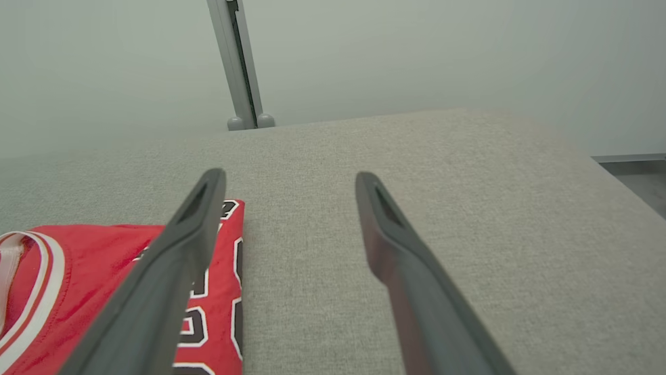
1. Which one's nearer, point (48, 205) or point (644, 62)?
(A) point (644, 62)
(B) point (48, 205)
(B)
2. Which is further into the scene, point (491, 134) or point (77, 262)?
(A) point (77, 262)
(B) point (491, 134)
(B)
3. How far is point (336, 102) from where the picture was taken?
(A) 14 inches
(B) 28 inches
(B)
